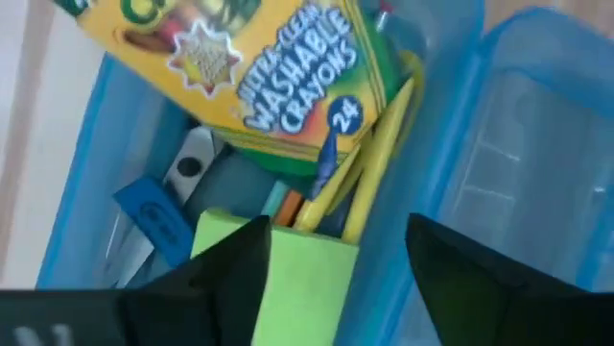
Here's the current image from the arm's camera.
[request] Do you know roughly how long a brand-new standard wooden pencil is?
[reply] A new standard pencil is about 19 centimetres long, or roughly 7.5 inches.
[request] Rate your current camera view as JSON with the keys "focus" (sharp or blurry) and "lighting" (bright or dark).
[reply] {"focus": "blurry", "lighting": "bright"}
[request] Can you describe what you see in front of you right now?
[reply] I'm looking down into a translucent blue plastic bin that holds a box of washable crayons, some yellow pencil-like sticks, a light green item and a few blue and grey objects. Another clear bluish container sits beside it on the right. The dark tips of my gripper show at the bottom of the view.
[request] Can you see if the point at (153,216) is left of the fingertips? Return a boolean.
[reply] True
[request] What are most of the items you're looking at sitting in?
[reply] A translucent blue plastic bin
